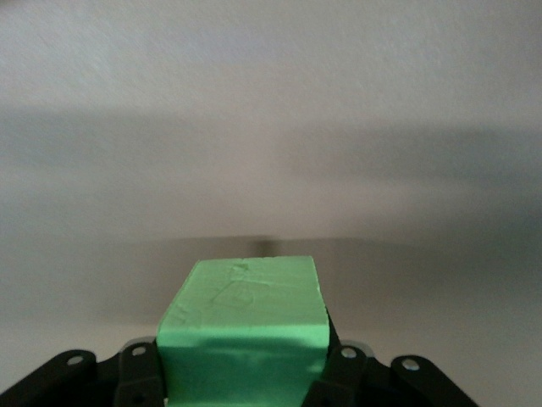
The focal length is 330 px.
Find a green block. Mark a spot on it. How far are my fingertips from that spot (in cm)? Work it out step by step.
Where the fingertips would meet: pixel (253, 331), depth ≈ 16.4 cm
Green block: pixel (243, 335), depth ≈ 10.6 cm
Forward = object depth - fingertip depth = 10.6 - 16.4 = -5.8 cm
Right of the fingertips ≈ 0.1 cm
Down from the fingertips ≈ -2.1 cm
Straight-line distance = √(forward² + right² + down²) = √((-5.8)² + 0.1² + (-2.1)²) = 6.2 cm
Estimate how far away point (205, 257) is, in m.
0.214
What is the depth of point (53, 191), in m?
0.199
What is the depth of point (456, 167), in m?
0.195
